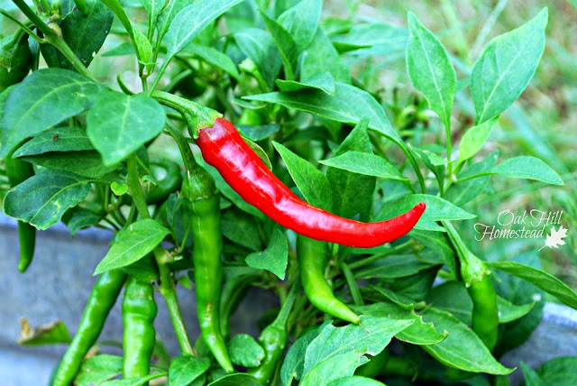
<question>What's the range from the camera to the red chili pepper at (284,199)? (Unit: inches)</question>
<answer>Approximately 18.1 in.</answer>
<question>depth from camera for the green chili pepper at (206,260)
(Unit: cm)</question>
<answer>Depth: 49.8 cm.</answer>
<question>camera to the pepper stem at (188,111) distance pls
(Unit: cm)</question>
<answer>Approximately 45.1 cm.</answer>
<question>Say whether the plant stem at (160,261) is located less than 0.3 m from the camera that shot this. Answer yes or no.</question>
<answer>no</answer>
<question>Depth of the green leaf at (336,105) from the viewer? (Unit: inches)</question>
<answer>19.6 in, roughly.</answer>
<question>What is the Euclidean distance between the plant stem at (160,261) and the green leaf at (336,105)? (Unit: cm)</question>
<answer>Somewhere around 11.9 cm.</answer>
